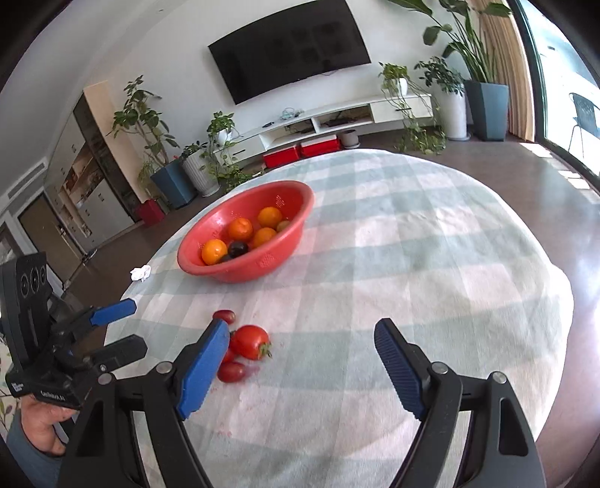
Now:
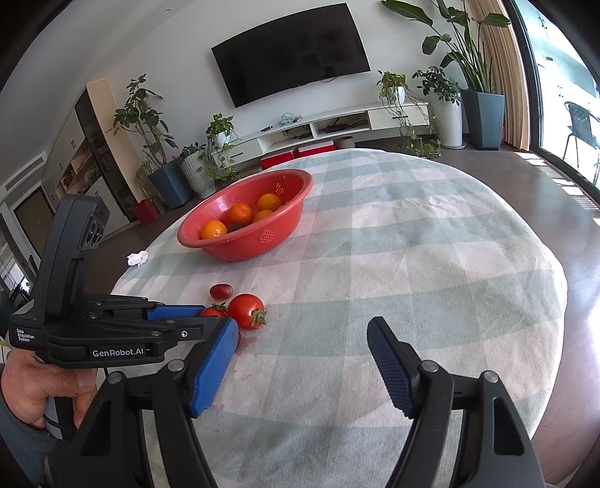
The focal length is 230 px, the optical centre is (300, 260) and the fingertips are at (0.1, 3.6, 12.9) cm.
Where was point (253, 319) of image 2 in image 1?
[258, 354]
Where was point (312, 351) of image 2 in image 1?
[313, 384]
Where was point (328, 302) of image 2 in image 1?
[329, 333]
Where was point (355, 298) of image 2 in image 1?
[356, 329]
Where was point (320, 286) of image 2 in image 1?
[321, 315]
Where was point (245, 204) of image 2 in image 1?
[245, 219]
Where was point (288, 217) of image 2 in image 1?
[288, 241]
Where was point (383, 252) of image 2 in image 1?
[386, 278]
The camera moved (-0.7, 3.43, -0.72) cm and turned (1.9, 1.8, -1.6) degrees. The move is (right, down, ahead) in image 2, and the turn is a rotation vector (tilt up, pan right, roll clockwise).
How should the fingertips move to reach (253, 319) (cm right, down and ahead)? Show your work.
Same point in image 1: (258, 354)
Lens distortion: too large to triangulate
Depth ≈ 18.6 cm
Right of the camera ≈ -4.0 cm
Down from the camera ≈ 4.9 cm
Offset = (right, down, depth) − fingertips = (-4.0, 4.9, 18.6) − (0.1, 3.6, 12.9) = (-4.1, 1.3, 5.7) cm
Would closing now pinch that exact spot? no
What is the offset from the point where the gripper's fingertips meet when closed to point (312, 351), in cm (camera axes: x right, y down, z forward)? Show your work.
Same point in image 1: (313, 384)
Lens distortion: too large to triangulate
Depth ≈ 16.8 cm
Right of the camera ≈ 0.9 cm
Down from the camera ≈ 7.0 cm
Offset = (right, down, depth) − fingertips = (0.9, 7.0, 16.8) − (0.1, 3.6, 12.9) = (0.8, 3.4, 3.9) cm
Would closing now pinch that exact spot? no
